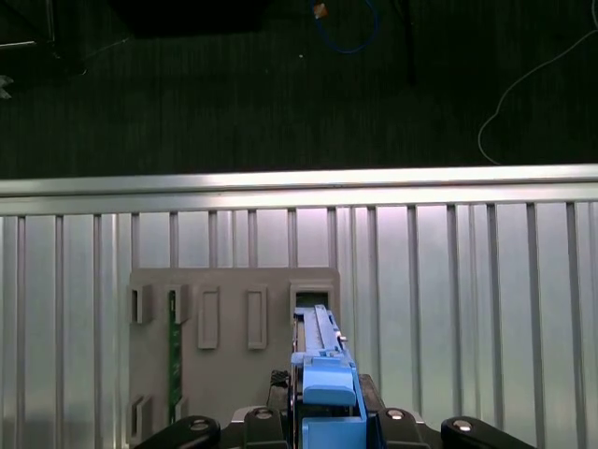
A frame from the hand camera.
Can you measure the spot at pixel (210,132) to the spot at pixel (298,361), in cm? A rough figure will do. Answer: 116
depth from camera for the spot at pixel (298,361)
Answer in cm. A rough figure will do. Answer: 15
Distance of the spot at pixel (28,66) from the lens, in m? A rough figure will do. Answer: 1.22
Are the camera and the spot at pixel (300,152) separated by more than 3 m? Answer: no
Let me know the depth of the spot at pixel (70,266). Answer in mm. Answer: 371
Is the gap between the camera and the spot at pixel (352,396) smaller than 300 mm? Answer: yes
